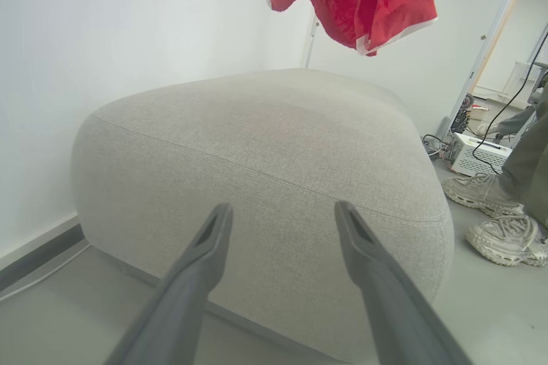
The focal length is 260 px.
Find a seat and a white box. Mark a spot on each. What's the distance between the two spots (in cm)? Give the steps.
Seat: at (267, 148), depth ≈ 31.4 cm
White box: at (481, 153), depth ≈ 128.8 cm
Gap in the image plane ≈ 101.2 cm
Depth gap = 128.8 - 31.4 = 97.4 cm
Straight-line distance = √(gap in the image plane² + depth gap²) = √(101.2² + 97.4²) = 140.5 cm
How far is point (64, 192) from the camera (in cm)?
49.9
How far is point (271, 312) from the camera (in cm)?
33.9
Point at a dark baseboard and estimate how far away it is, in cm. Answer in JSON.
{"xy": [17, 266], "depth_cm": 44.0}
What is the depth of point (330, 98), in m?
0.501
